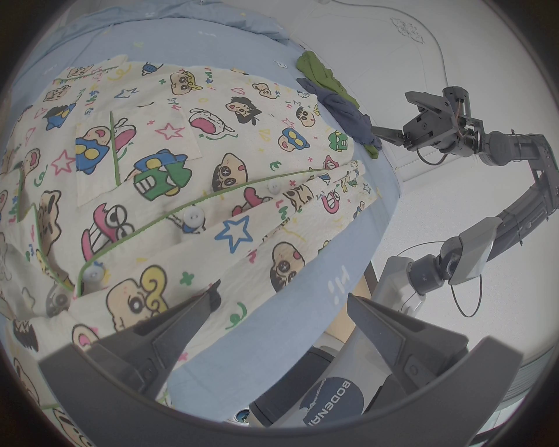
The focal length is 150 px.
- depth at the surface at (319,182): 18.4 centimetres
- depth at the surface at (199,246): 9.3 centimetres
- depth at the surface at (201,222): 10.5 centimetres
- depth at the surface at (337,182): 22.0 centimetres
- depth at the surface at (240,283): 10.6 centimetres
